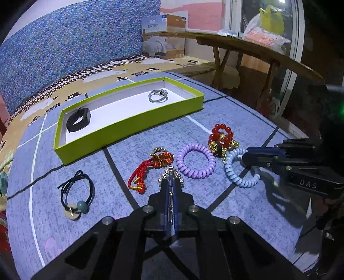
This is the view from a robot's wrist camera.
Guess how far the green tray @ (133,125) is from the lens. Reply in plain English. Answer: Roughly 0.189 meters.
So which is further, the blue mat @ (236,112) or the surface at (173,50)? Reply in plain English. Answer: The surface at (173,50), it's more distant.
For this image, determine the depth of the surface at (198,230). Reply in plain English. Answer: Its depth is about 0.056 meters.
Report the depth value at the surface at (176,128). Reply in plain English. Answer: About 0.214 meters from the camera.
How far does the surface at (210,45) lie from the point of view of this shot? Reply in plain English. Answer: Close to 0.481 meters.
